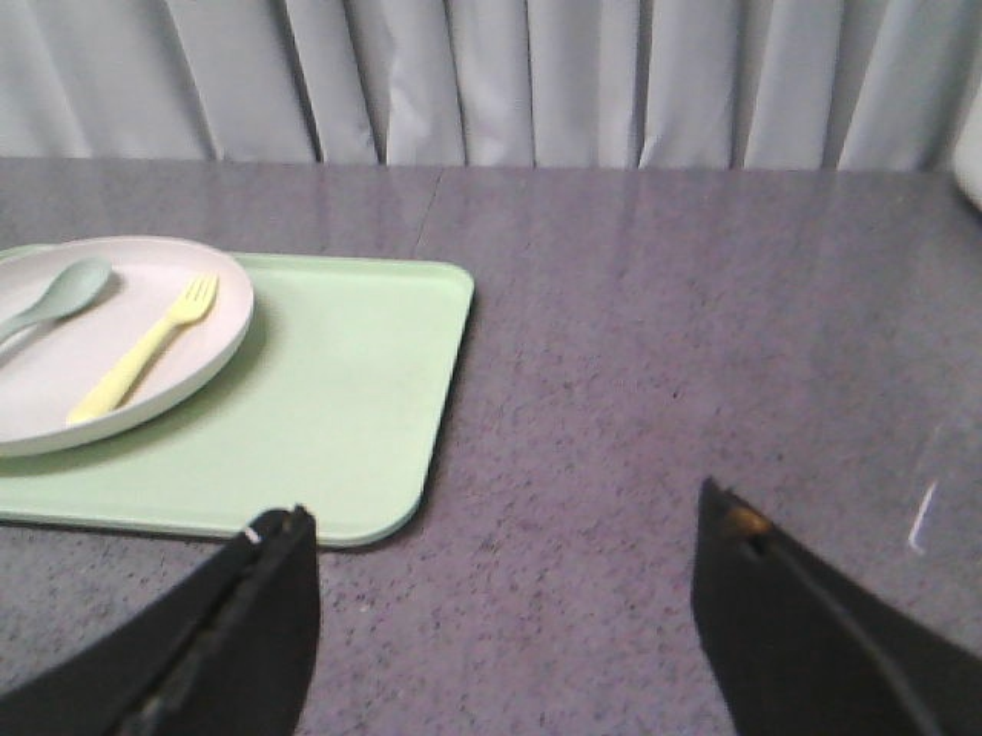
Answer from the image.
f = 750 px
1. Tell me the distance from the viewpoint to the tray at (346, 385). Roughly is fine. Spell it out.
Eighteen inches.
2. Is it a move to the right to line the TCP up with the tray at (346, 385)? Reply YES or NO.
NO.
